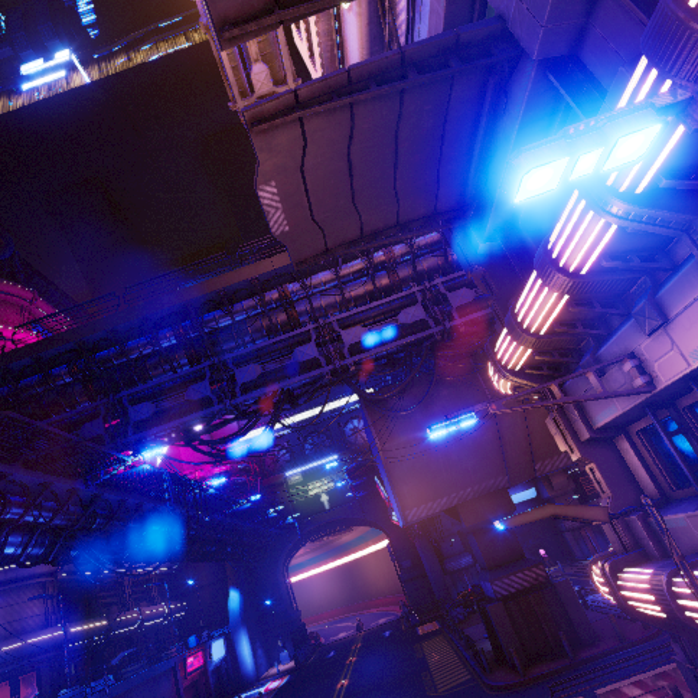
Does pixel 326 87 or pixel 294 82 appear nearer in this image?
pixel 326 87

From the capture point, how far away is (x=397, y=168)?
30.2ft

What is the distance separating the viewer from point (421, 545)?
154 feet

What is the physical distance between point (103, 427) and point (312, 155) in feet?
54.8

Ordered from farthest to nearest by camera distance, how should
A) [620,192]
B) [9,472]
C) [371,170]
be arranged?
[9,472] > [371,170] > [620,192]

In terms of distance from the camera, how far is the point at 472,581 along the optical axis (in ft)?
147

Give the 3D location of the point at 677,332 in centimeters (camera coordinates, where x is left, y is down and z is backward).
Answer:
(-415, -18, -613)

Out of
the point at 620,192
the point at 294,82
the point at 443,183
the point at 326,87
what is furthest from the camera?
the point at 294,82

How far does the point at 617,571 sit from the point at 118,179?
7808cm

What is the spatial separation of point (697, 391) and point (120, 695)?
3170 cm

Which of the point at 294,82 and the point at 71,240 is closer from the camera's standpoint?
the point at 294,82

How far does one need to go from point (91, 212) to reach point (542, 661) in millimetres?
75331

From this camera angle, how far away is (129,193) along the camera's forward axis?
235 ft

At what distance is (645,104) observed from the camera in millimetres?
2319

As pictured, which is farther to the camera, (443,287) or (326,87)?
(443,287)

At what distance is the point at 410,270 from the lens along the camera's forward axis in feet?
71.6

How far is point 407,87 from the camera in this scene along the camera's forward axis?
7352 millimetres

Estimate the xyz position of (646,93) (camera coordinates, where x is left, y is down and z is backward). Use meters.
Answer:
(-2.64, -2.26, -4.45)

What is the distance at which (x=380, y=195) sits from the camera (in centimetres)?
970

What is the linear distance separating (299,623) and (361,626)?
24.1 ft

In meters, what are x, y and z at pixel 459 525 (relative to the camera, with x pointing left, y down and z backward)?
(-5.93, 9.65, -24.78)

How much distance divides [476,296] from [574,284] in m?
14.6

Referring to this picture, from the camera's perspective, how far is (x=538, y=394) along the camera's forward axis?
34.7ft
